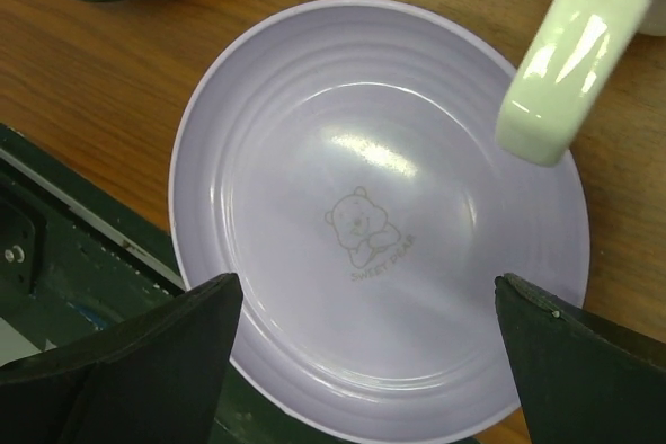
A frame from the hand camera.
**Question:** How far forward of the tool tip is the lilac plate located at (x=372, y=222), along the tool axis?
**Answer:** 5.5 cm

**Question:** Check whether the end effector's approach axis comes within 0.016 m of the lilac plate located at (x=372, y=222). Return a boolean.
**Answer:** false

